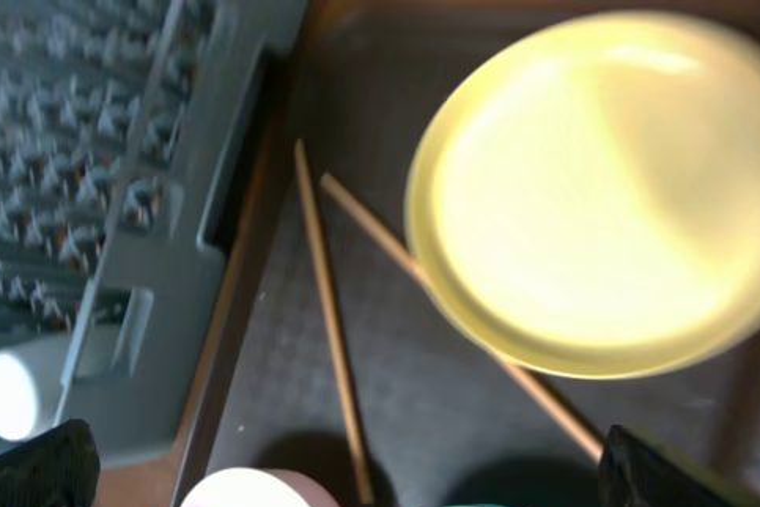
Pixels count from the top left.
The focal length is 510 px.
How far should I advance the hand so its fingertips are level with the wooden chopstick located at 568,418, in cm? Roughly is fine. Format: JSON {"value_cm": 14}
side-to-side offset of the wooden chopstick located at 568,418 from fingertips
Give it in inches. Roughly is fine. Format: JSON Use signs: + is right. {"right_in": 5}
